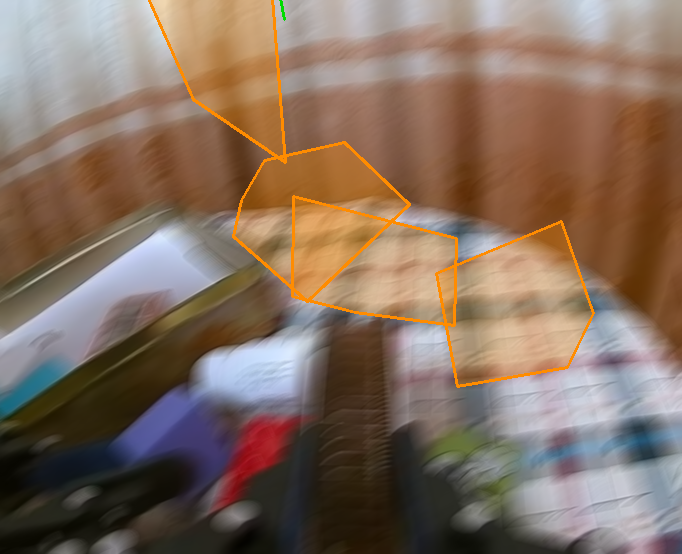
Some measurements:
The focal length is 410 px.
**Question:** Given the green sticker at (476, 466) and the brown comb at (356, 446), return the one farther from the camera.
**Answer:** green sticker

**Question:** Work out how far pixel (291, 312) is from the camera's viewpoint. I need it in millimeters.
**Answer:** 279

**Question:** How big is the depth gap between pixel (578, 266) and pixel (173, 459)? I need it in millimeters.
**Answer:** 486

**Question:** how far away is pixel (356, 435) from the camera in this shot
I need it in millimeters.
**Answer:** 109

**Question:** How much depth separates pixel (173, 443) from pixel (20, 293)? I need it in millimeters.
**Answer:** 147

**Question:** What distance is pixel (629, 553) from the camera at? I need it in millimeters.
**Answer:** 98

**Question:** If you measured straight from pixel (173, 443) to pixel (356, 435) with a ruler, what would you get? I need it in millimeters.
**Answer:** 79

